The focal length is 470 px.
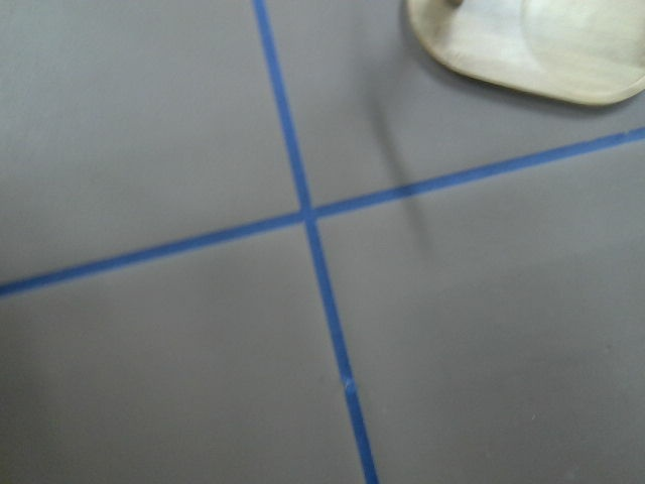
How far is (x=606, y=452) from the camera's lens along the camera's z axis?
0.364 meters

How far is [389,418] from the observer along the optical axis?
1.186ft

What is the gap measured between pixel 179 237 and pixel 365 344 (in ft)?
0.548

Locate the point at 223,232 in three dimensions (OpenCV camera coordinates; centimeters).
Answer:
(-7.8, -1.0, 36.8)

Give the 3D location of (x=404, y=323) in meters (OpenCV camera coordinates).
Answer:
(0.064, 0.061, 0.367)

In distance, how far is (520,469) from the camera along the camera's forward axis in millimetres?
361

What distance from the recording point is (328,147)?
374 mm

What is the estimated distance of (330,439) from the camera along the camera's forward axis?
0.359 m

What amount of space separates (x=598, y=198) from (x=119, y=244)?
38.2 centimetres

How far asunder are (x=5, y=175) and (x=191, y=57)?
17.4 cm

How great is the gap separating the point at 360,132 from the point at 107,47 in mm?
214

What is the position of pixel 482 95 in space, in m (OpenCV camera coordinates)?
(0.129, -0.121, 0.379)

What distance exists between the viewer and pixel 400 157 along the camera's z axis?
1.229ft

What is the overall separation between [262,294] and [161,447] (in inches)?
5.42

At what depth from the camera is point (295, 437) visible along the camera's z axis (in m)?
0.359

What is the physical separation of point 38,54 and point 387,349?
364 millimetres

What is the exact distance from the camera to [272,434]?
1.177ft

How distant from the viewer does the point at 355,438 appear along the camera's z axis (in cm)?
36.0
